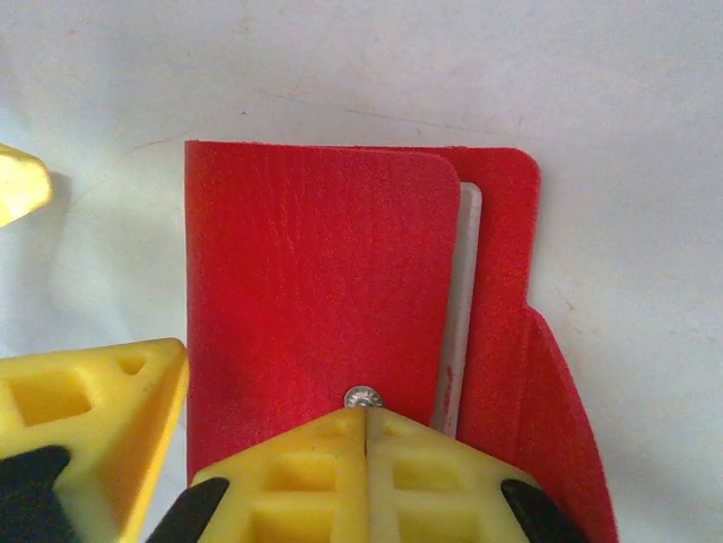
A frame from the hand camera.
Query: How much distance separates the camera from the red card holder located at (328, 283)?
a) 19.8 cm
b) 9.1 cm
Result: b
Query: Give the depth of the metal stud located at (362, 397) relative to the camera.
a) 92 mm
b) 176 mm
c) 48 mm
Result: a
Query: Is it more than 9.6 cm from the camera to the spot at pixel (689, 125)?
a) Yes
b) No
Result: b
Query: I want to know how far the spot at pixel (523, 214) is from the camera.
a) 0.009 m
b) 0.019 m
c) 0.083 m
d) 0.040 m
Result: c
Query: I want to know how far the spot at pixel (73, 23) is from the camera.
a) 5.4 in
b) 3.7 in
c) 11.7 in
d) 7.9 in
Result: a
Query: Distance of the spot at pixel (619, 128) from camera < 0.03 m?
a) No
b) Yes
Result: a
